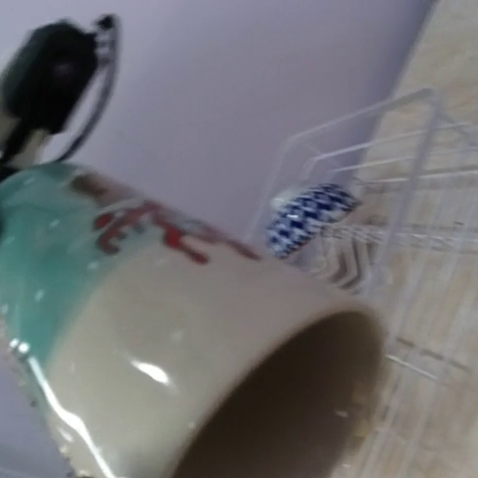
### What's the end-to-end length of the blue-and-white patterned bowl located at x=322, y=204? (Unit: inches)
Around 3.8 in long.

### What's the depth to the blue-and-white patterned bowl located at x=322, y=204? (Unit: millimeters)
That's 507 mm.

